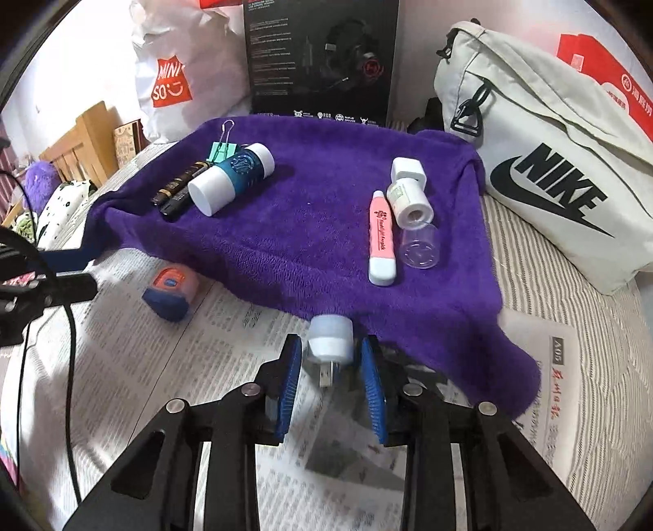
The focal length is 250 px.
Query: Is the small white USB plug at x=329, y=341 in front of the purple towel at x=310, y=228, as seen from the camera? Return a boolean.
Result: True
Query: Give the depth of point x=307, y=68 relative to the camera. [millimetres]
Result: ~248 millimetres
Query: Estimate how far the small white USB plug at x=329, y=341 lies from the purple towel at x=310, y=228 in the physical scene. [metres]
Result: ~0.100 metres
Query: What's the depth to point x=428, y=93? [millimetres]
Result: ~300 millimetres
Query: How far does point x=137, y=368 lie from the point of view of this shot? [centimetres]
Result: ~11.9 centimetres
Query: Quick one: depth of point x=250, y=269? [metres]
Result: ~0.124 metres
